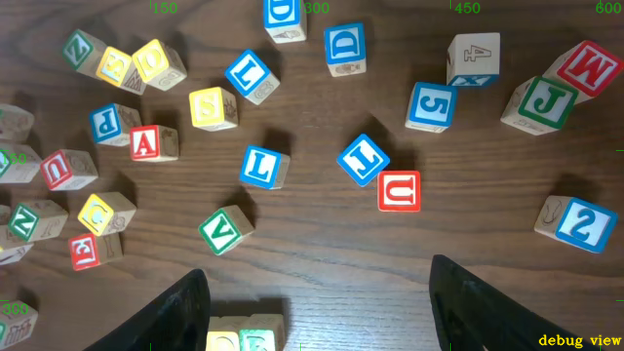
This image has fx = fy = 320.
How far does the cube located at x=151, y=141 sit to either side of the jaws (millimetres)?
140 to the left

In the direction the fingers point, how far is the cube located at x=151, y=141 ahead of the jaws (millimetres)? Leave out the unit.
192

